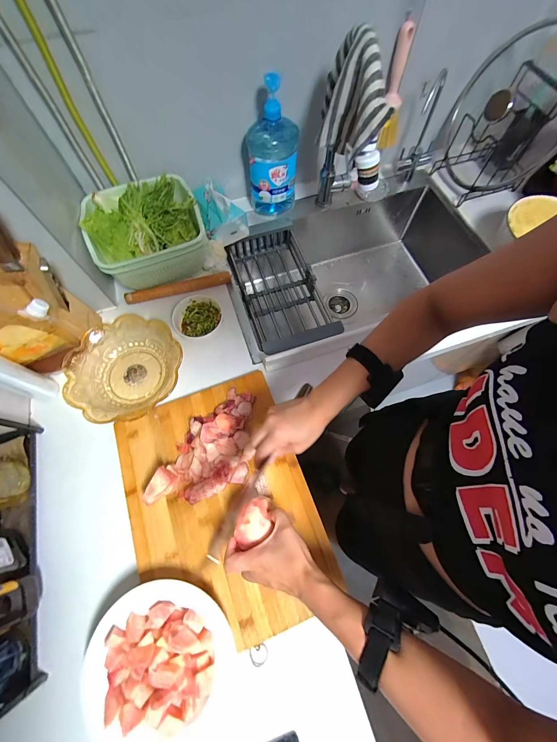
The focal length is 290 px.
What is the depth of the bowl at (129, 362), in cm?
59.6
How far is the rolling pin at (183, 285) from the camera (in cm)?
69.0
